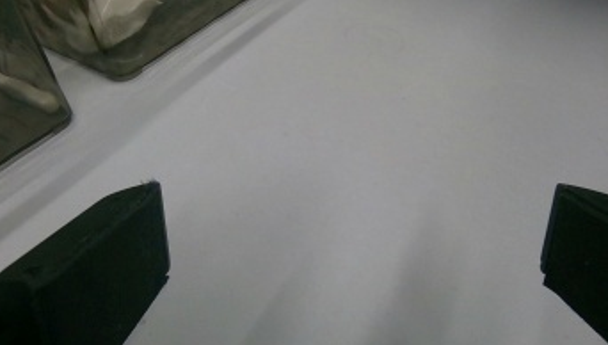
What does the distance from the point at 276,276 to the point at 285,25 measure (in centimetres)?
17.7

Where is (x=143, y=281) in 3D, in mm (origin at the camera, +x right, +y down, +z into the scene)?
(-30, 20, 72)

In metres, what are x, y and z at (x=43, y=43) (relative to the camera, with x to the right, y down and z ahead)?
(-0.147, -0.073, 0.223)

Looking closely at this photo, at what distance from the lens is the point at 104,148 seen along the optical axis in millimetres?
180

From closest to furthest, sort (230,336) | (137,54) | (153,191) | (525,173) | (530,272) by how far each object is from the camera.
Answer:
(153,191) → (230,336) → (530,272) → (525,173) → (137,54)

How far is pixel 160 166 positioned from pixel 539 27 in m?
0.28

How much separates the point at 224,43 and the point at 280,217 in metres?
0.13

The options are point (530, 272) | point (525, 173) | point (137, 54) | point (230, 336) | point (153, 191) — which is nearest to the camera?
point (153, 191)

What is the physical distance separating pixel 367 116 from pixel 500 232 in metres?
0.09

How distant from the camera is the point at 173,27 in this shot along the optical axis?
22.2cm

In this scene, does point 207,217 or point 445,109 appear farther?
point 445,109

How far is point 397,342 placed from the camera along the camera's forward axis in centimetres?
13.1

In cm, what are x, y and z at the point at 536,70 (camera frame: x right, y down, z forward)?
(15.1, -6.7, 24.3)

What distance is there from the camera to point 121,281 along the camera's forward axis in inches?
2.61

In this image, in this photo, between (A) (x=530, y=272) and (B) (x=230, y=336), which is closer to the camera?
(B) (x=230, y=336)

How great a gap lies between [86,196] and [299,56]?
0.457 ft

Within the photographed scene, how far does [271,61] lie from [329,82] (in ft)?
0.12

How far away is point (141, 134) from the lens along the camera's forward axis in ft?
0.61

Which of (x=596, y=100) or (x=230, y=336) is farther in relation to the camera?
(x=596, y=100)

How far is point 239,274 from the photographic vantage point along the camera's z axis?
14.4cm

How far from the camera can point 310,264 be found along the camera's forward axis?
148 mm

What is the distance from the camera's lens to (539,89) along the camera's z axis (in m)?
0.23

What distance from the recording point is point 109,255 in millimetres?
63
